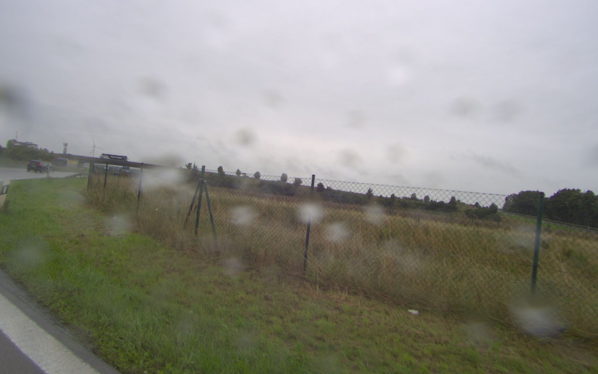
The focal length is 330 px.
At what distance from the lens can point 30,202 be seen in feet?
40.0

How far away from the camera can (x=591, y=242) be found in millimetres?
31646

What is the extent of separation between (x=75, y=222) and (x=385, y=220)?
26.7 metres

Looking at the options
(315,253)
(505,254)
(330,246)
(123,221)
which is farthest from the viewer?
(505,254)

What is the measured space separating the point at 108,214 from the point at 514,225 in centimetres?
4081

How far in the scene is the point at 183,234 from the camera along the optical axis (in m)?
6.94

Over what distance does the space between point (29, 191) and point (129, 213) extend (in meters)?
11.8

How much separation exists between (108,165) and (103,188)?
869 millimetres

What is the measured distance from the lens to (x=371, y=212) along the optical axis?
3464 cm

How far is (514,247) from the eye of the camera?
93.9ft

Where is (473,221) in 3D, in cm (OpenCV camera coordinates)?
(1923, 361, 3625)

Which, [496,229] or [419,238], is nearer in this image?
[419,238]

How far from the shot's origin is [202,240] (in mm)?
6560

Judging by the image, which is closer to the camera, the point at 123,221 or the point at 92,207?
the point at 123,221

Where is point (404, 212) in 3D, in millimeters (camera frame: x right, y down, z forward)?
(11863, 2738, 37150)

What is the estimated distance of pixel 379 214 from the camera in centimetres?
3710

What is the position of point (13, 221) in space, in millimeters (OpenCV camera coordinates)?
(-6630, 775, 7615)

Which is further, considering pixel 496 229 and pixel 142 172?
pixel 496 229

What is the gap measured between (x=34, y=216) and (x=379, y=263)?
30.5ft

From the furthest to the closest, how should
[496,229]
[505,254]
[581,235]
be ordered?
[581,235] → [496,229] → [505,254]

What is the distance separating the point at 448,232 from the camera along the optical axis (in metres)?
30.0

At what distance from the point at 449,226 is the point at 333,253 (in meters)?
28.3

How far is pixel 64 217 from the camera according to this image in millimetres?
9620
